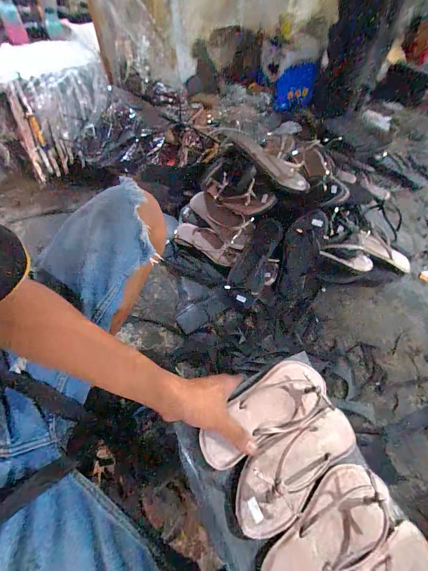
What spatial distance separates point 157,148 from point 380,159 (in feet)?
2.926

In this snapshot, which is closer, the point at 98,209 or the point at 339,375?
the point at 98,209

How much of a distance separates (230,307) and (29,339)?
48.6 cm

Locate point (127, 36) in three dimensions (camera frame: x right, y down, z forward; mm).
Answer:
(-315, -903, 1002)

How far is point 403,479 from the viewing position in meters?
0.528

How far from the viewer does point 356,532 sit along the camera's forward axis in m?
0.361

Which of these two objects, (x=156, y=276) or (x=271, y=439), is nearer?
(x=271, y=439)

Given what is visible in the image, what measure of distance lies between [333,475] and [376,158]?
119.8 cm

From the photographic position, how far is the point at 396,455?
1.812 ft

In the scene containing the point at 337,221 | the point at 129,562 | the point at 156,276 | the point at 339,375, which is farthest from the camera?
the point at 156,276

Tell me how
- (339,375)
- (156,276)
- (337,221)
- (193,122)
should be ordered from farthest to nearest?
(193,122), (156,276), (337,221), (339,375)

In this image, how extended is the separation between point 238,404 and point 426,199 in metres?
1.066

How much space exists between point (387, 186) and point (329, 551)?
110.0 centimetres

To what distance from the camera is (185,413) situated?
34.9 centimetres

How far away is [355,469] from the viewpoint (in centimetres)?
42.2

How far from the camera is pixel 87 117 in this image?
1084 millimetres

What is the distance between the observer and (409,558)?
0.370 meters

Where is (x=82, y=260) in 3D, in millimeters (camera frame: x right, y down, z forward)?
(-190, -36, 397)

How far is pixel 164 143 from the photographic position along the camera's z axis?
40.77 inches

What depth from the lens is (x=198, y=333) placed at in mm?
715

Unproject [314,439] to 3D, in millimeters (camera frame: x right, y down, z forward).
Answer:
(152, 233, 419)

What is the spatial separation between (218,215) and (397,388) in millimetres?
612

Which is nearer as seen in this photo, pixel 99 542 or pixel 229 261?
pixel 99 542
